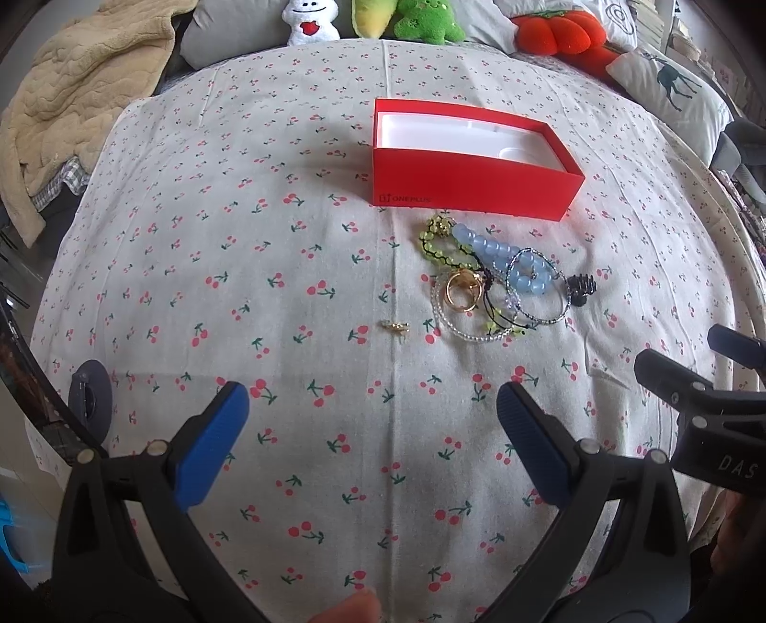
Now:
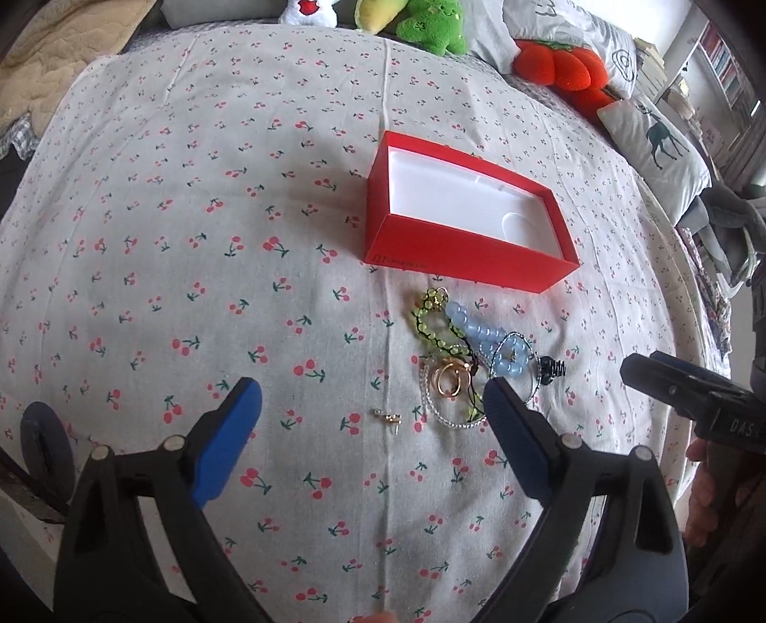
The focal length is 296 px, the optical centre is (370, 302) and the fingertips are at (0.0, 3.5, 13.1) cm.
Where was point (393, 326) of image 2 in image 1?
[399, 247]
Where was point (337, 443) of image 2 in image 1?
[344, 352]
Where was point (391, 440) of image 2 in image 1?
[399, 349]
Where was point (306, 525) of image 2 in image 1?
[304, 437]
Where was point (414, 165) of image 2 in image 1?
[405, 121]
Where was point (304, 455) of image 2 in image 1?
[311, 365]
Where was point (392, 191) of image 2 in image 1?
[384, 139]
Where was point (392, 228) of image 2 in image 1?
[383, 162]
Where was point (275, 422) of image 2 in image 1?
[288, 338]
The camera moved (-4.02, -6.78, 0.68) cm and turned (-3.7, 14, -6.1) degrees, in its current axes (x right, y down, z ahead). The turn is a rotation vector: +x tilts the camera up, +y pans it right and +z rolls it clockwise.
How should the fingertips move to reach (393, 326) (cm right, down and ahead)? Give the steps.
Same point in image 1: (399, 247)
Lens distortion: small
Without the rotation = (399, 247) rotated by (3.7, -14, 6.1) degrees = (333, 226)
Disparity in y = 226 - 326 = -100 px
Pixels from centre = 226 - 302 = -76 px
Depth = (focal length * move down - pixels from centre * move ahead) / disparity = (296 * (-6.78) - (-76) * 0.68) / (-100) = (-2006.88 - (-51.68)) / (-100) = -1955.2 / (-100) = 19.6 cm
Right of the camera = (x - centre x) * depth / focal length = (393 - 370) * 19.6 / 296 = 1.5 cm
Down from the camera = (y - centre y) * depth / focal length = (326 - 302) * 19.6 / 296 = 1.6 cm
Offset = (right, down, depth) - fingertips = (1.5, 1.6, 19.6) - (0.0, 3.5, 13.1) = (1.5, -1.9, 6.5) cm
Would closing now pinch that exact spot? no
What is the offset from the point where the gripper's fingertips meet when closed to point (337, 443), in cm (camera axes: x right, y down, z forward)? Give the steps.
Same point in image 1: (344, 352)
Lens distortion: too large to triangulate
Estimated depth ≈ 15.8 cm
Right of the camera ≈ -1.9 cm
Down from the camera ≈ 8.3 cm
Offset = (right, down, depth) - fingertips = (-1.9, 8.3, 15.8) - (0.0, 3.5, 13.1) = (-1.9, 4.8, 2.7) cm
Would closing now pinch that exact spot? no
